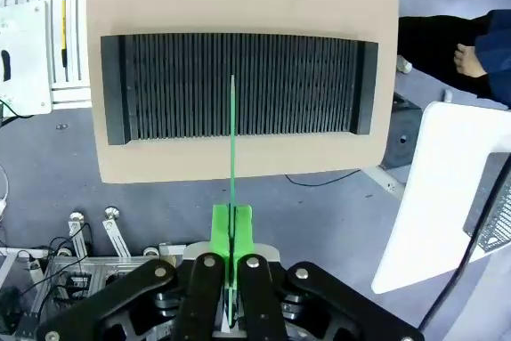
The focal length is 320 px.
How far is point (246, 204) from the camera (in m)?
1.683
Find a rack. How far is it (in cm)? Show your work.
Location: (165, 85)
Edges: (238, 33), (241, 136)
Size in pixels = √((241 − 238)² + (136 − 33)²) = 103 px
Physical size ≈ 17.9 cm
Depth = focal length × physical size / size in pixels = 320 × 17.9 / 103 = 55.6 cm
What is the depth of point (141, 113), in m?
0.521
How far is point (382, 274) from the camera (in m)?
0.827
